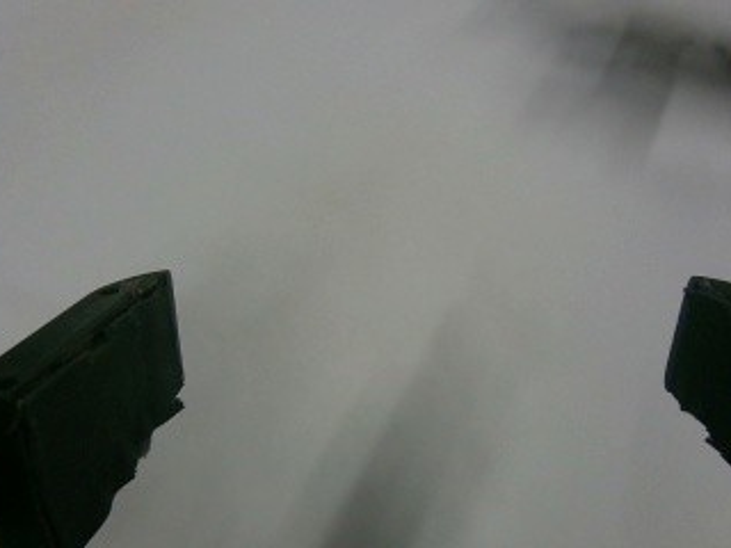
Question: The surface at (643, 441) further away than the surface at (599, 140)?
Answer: No

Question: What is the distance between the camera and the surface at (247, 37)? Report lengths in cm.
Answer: Looks like 26.5 cm.

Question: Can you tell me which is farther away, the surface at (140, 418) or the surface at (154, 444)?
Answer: Farther: the surface at (154, 444)

